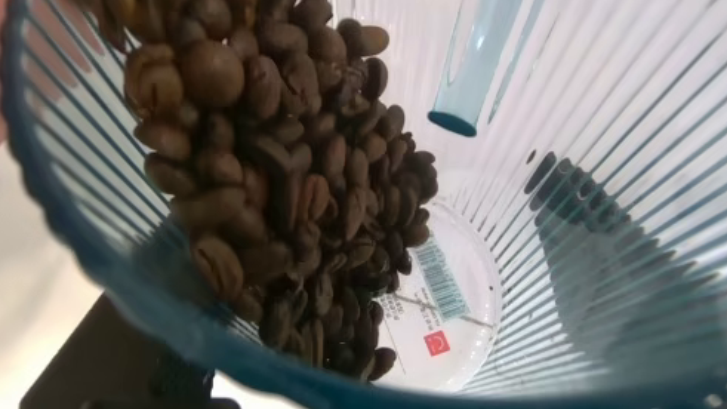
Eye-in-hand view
State how much farther from the camera the spot at (x=25, y=234) is than the spot at (x=91, y=383). Answer: about 12.2 centimetres
How far back from the lens is the spot at (x=71, y=375)? Answer: about 7.1 centimetres
I want to know how far the spot at (x=9, y=249) is from the camera. Answer: about 19.0 centimetres
Checking: how far is the spot at (x=104, y=387) from my camera right now? Answer: about 7.1 centimetres
